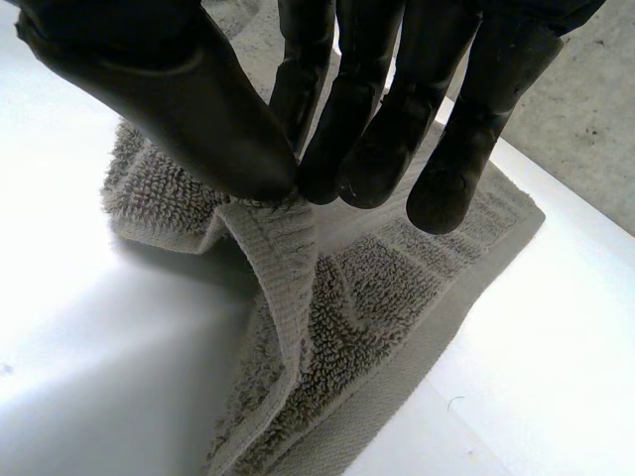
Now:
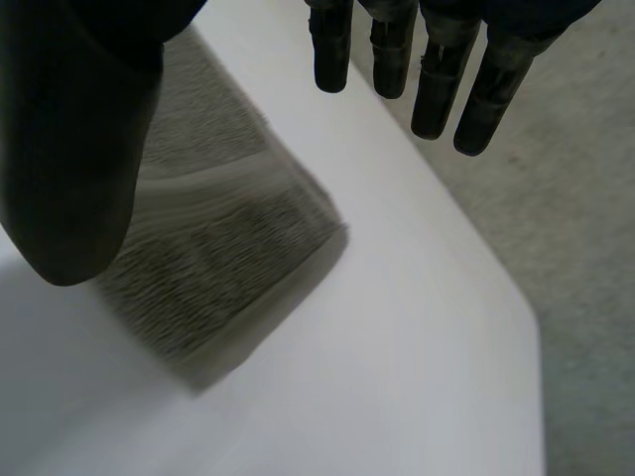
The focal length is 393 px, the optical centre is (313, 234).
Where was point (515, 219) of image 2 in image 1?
out of view
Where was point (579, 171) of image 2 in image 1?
out of view
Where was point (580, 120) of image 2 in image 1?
out of view
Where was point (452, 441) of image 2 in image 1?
out of view
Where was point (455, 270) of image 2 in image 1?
out of view
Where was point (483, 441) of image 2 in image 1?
out of view
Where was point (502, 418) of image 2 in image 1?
out of view
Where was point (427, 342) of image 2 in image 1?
out of view
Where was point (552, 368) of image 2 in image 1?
out of view
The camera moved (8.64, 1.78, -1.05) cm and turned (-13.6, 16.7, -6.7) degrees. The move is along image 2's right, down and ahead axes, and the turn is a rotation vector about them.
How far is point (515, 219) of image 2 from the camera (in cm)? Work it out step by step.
Same point in image 1: out of view, so can't triangulate
Depth ≈ 61.5 cm
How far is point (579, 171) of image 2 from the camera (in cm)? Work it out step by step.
Same point in image 1: out of view, so can't triangulate
Depth ≈ 55.3 cm
